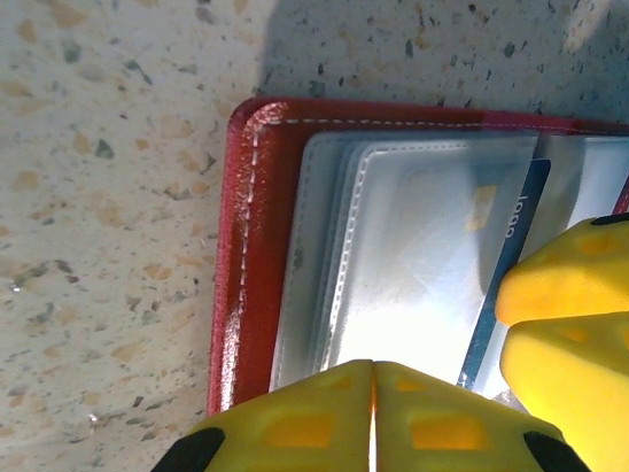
The fingertips would come level with the blue credit card @ (540, 168) after a forward move of 0.041 metres.
Measured against the claw, the blue credit card @ (540, 168) lies right.
Getting the TCP in line with the dark red card holder @ (269, 133) takes 0.015 metres left and 0.055 metres up.
